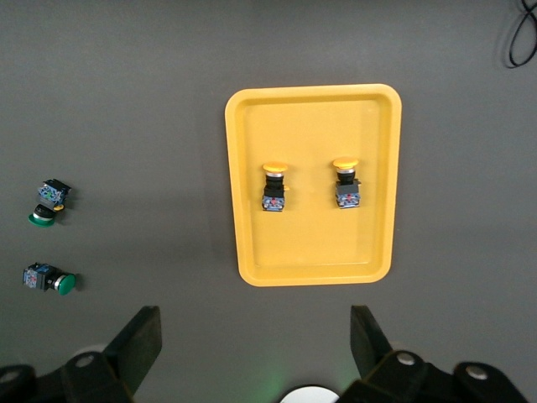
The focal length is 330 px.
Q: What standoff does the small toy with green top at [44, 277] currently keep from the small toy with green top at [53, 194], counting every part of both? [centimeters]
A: 8.7
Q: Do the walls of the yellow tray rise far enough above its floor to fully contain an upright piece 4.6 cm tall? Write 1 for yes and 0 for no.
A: 0
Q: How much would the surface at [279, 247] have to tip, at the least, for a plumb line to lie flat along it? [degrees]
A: 89
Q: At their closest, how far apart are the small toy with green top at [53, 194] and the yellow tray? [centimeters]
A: 28.1
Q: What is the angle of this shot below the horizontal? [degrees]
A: 72
